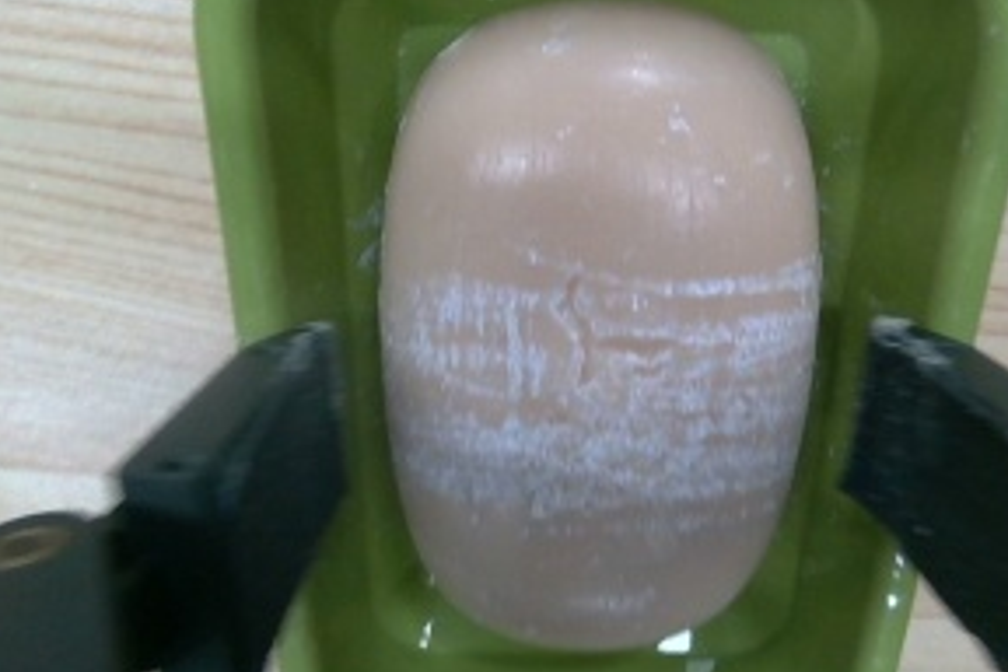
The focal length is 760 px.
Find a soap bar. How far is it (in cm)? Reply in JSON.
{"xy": [603, 320], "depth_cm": 7.9}
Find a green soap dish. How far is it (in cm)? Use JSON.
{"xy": [250, 110], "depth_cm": 8.5}
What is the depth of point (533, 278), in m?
0.078
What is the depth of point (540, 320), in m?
0.079
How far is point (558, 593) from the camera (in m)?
0.090
